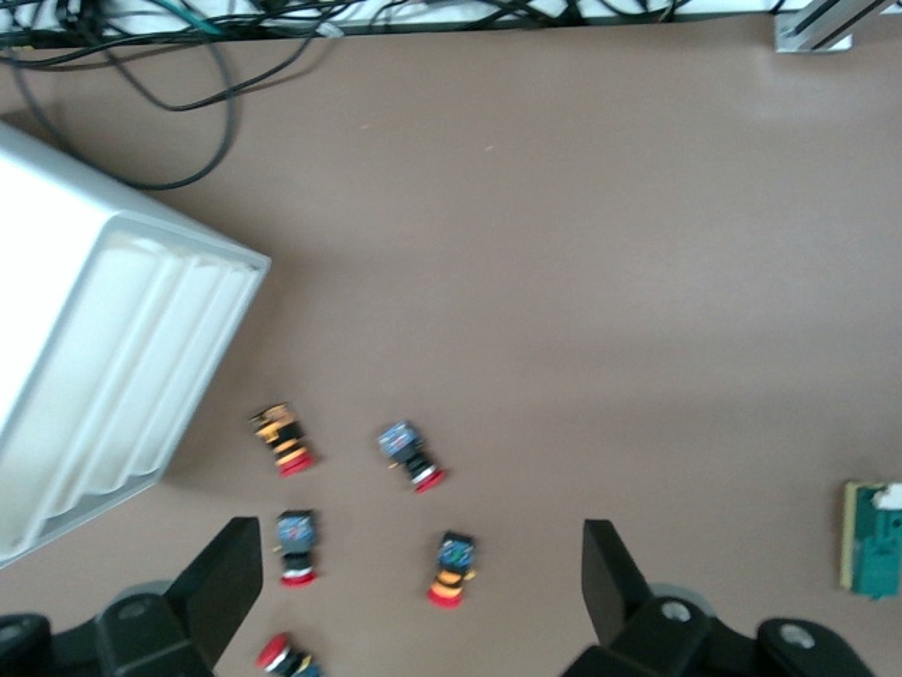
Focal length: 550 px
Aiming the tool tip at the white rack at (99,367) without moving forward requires 25.2 centimetres to the left and 2.5 centimetres up.
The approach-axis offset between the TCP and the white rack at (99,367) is 23.7 centimetres.
